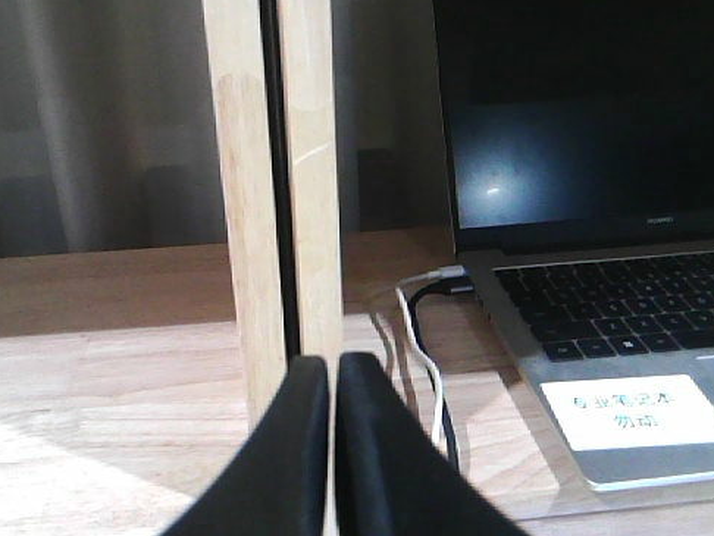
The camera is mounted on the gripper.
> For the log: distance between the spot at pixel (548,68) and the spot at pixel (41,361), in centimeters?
40.2 centimeters
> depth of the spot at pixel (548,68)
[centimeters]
53.4 centimeters
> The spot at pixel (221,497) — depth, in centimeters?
8.1 centimeters
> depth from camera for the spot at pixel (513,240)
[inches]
21.1 inches
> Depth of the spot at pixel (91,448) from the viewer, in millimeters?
369 millimeters
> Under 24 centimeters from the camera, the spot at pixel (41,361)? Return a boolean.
false
